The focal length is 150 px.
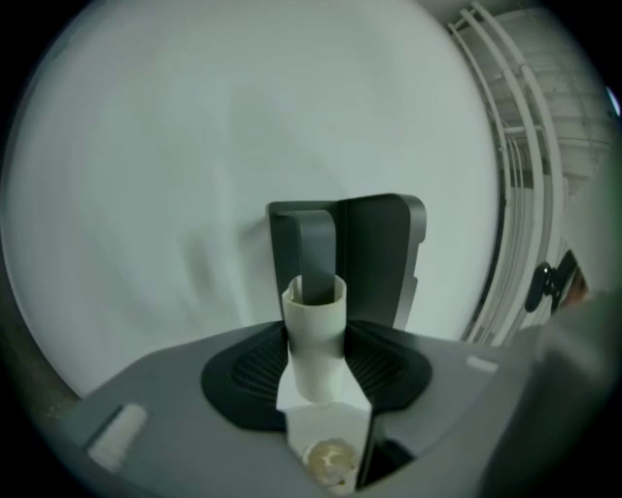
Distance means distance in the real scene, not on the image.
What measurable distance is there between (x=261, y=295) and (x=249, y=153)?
0.14 metres

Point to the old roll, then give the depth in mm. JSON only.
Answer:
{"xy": [313, 312], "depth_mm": 75}

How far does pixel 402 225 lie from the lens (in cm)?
8.5

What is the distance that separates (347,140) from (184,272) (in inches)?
8.35

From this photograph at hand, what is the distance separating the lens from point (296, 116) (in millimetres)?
114

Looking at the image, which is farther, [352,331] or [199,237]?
[199,237]

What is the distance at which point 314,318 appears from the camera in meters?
0.07

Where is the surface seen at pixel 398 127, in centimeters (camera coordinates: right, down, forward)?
(11.4, -15.9, 14.3)

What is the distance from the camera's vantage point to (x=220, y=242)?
121mm

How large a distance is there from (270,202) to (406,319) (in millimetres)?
152

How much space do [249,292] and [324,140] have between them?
0.17 m

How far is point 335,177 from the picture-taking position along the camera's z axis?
0.14m

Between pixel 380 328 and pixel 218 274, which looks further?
pixel 218 274

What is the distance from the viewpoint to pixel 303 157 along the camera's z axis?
12.6 cm

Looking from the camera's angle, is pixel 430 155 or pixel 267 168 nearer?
pixel 267 168

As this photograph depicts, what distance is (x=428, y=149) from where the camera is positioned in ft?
0.53

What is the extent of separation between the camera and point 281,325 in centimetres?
8.5

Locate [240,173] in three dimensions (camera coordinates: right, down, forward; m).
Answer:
(-0.063, -0.066, 0.114)
